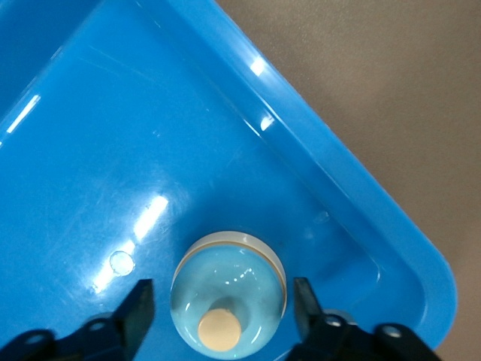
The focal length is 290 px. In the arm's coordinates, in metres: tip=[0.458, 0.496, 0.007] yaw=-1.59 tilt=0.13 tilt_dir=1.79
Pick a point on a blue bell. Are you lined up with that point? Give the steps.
Blue bell: at (227, 301)
Going straight down, the gripper lands at: (223, 287)
Gap right in the image ~ 0.007 m
Gap up in the image ~ 0.007 m (measured in the arm's xy plane; from this camera angle, the point appears below the landing spot)
Image right, in the arm's axes = (cos(yaw), sin(yaw)) = (cos(-1.59), sin(-1.59)) = (-0.019, -1.000)
Image up, in the arm's axes = (-sin(yaw), cos(yaw)) = (1.000, -0.019)
Move = gap right * image right + gap up * image up = 0.007 * (-0.019, -1.000) + 0.007 * (1.000, -0.019) = (0.007, -0.007) m
Target = tip + move = (0.458, 0.496) + (0.007, -0.007) = (0.465, 0.489) m
Distance to move = sqrt(0.007**2 + (-0.007)**2) = 0.010 m
Lined up (within 0.02 m)? 0.010 < 0.02, so yes
